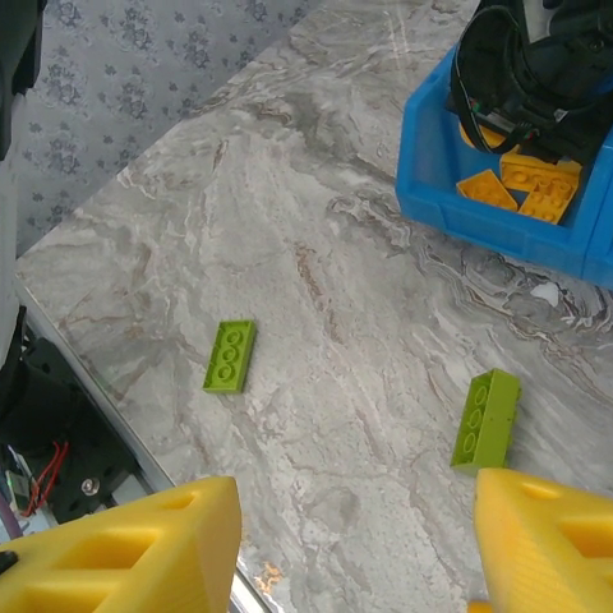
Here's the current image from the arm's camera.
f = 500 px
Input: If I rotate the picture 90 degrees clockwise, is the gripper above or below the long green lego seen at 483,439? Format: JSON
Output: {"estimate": "above"}
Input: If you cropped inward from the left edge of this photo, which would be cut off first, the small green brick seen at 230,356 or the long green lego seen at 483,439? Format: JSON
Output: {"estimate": "the small green brick"}
